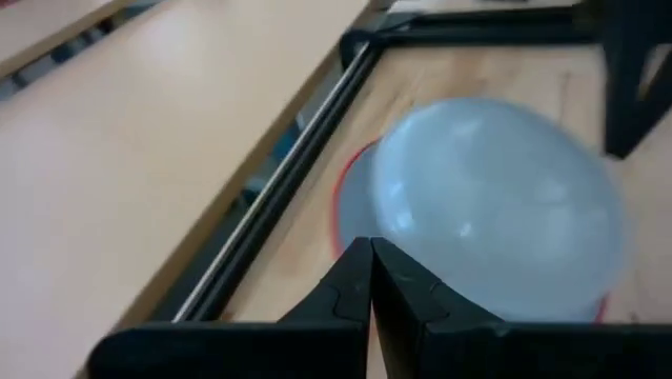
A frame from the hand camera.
Would you say pixel x=238, y=138 sits under 70 cm away from the camera? -> Yes
what is distance of pixel x=607, y=317 to the camera
I need it in centimetres. No need to be exact. Just the number. -> 22
Is pixel x=520, y=187 more distant from the camera than 5 cm? -> Yes
What is the distance between the camera and pixel x=197, y=350 in centimetres? No need to be exact. Just the number. -> 3
So which is further, pixel x=496, y=60 or pixel x=412, y=232? -> pixel x=496, y=60
please estimate depth for pixel x=202, y=311
I need it in centimetres. No need to be exact. Just the number. -> 28
